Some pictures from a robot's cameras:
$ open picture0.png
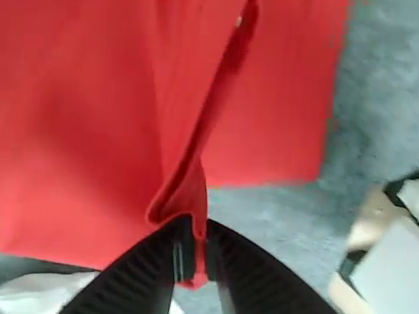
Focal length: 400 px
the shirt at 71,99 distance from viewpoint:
158 mm
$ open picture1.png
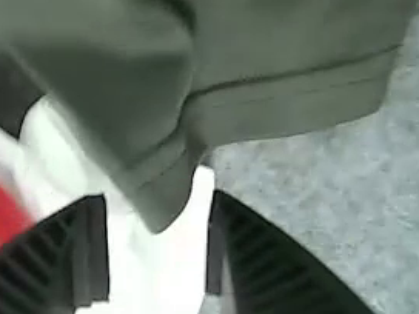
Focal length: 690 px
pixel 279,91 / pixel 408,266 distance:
74 mm
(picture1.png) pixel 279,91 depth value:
217 mm
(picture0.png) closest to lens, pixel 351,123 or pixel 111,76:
pixel 111,76
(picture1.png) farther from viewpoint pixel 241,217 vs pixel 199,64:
pixel 199,64
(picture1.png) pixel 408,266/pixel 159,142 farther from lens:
pixel 408,266
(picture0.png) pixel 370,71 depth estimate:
176 mm
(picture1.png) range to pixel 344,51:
212 mm
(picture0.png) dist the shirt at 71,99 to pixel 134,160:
35 mm
